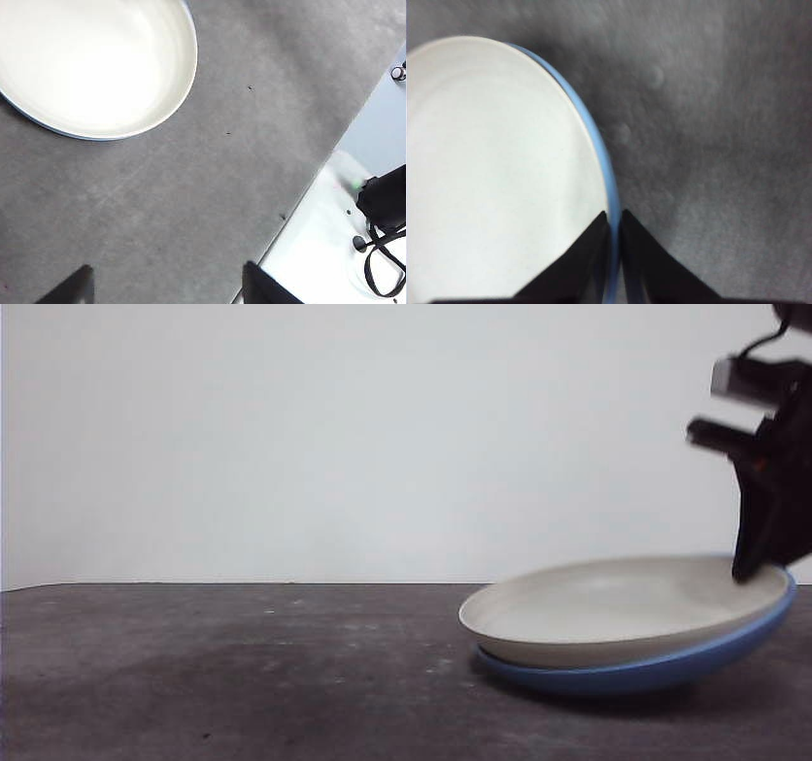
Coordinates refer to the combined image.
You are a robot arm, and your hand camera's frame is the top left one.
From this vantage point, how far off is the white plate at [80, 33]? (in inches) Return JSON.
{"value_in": 17.1}
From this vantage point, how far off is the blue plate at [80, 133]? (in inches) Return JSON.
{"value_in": 14.5}
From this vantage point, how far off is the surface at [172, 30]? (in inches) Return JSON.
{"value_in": 18.8}
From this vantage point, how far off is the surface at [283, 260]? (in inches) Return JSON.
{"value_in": 17.4}
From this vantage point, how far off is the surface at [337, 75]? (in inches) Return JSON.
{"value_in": 25.3}
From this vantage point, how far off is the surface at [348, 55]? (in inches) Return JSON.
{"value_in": 26.8}
